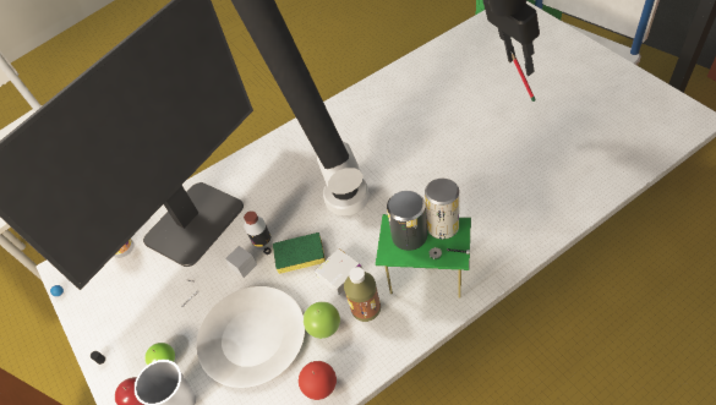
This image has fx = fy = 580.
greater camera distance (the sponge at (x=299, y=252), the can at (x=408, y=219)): The sponge
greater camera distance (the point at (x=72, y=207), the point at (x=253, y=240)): The point at (x=253, y=240)
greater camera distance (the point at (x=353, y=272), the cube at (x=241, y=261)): The cube at (x=241, y=261)
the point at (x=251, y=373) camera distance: 1.2 meters
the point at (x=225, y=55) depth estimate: 1.4 meters
